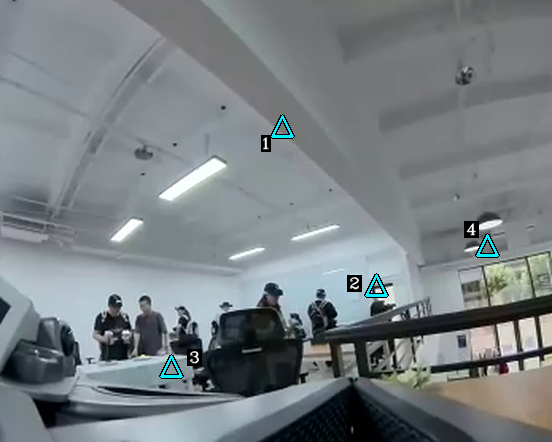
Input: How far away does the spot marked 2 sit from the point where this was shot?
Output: That's 536 centimetres.
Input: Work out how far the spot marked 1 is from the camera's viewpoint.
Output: The spot marked 1 sits about 148 centimetres away.
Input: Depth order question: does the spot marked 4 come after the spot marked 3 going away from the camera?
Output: yes
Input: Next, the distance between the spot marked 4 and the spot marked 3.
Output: I'd say 733 centimetres.
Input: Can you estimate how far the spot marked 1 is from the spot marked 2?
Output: Straight line: 501 centimetres.
